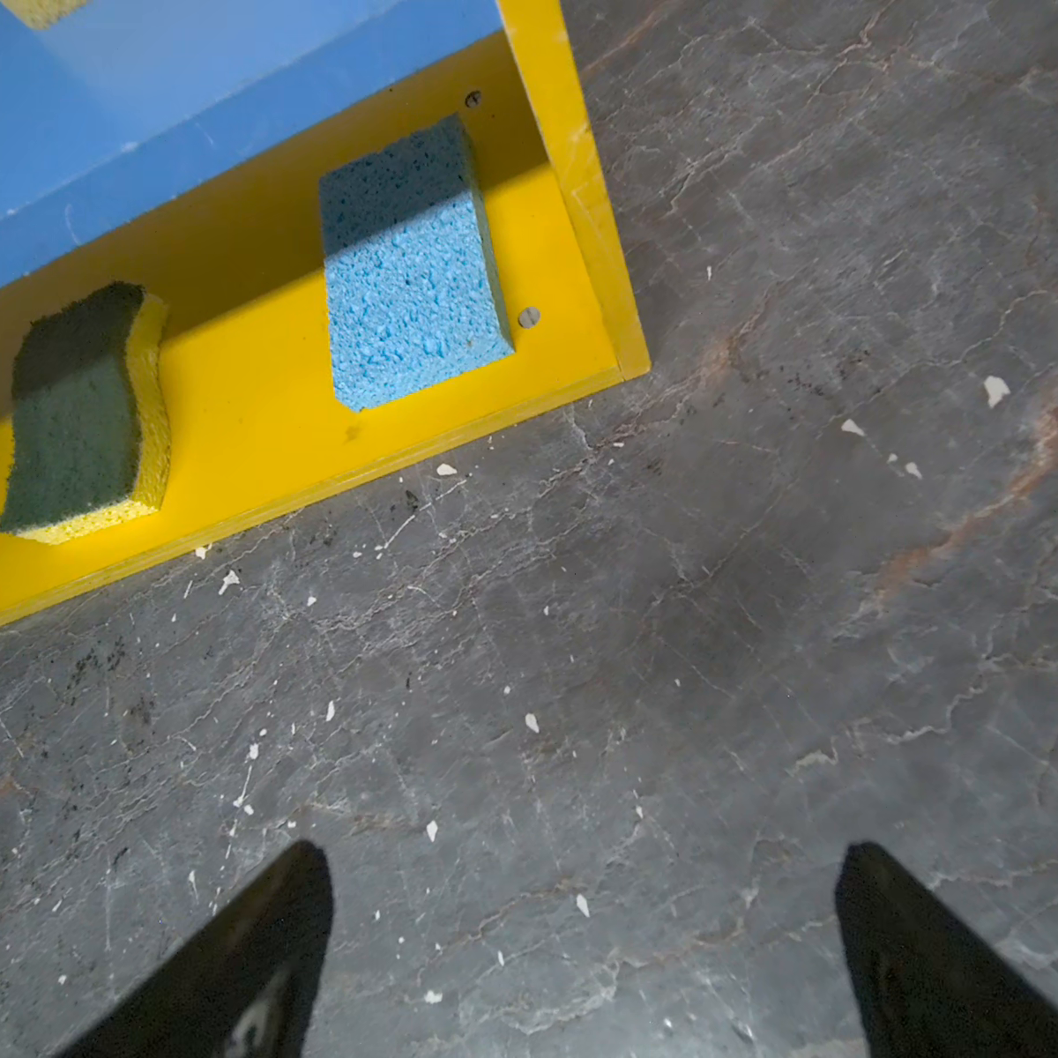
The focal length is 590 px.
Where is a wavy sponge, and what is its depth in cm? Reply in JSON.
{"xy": [90, 428], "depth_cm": 26.6}
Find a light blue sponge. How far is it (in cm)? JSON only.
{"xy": [420, 324], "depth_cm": 24.6}
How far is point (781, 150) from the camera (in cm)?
25.4
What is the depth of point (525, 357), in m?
0.246
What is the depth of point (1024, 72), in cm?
23.5
